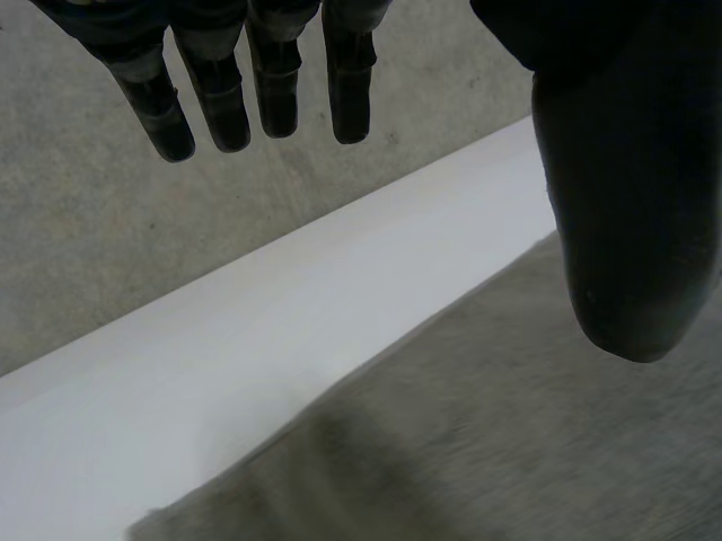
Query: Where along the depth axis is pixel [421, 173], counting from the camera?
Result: ~0.796 m
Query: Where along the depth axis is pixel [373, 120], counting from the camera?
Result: ~0.760 m
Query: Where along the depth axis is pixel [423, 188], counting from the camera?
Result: ~0.710 m
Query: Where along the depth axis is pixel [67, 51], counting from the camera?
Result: ~0.543 m
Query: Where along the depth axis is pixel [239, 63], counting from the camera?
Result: ~0.637 m
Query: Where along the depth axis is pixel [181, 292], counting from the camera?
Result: ~0.648 m
